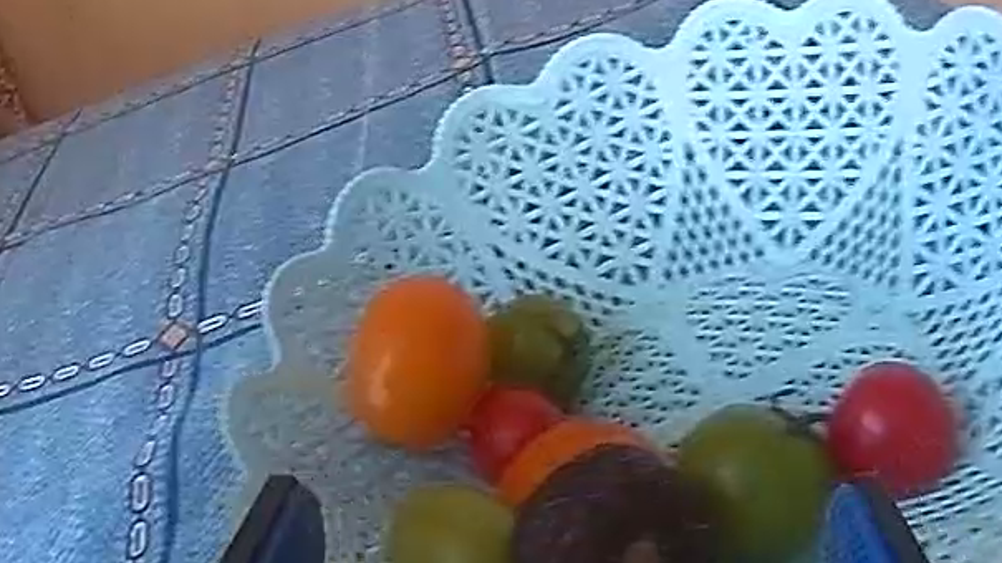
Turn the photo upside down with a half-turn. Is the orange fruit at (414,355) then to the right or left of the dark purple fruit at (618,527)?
Right
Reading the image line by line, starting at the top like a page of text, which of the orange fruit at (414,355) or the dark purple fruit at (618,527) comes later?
The dark purple fruit
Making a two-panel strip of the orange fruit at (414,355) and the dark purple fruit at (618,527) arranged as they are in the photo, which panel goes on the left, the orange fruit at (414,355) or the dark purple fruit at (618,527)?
The orange fruit
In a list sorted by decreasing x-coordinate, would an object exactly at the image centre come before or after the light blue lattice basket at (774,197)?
After
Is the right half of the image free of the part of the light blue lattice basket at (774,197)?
No
